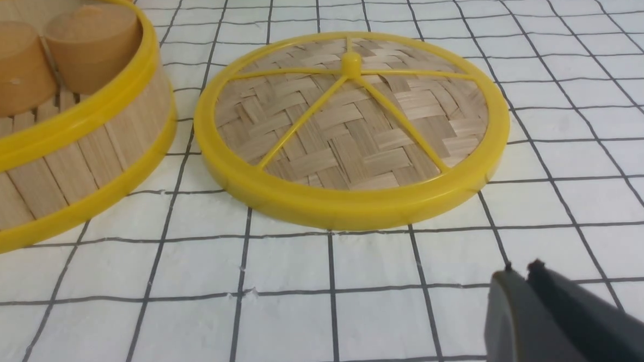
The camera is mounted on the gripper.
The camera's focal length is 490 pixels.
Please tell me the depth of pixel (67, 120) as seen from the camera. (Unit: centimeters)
~26.6 centimetres
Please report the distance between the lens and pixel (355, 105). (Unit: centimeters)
~32.3 centimetres
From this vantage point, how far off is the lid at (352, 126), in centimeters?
~31.0 centimetres
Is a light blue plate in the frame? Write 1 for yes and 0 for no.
0
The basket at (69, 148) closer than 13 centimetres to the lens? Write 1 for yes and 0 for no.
0
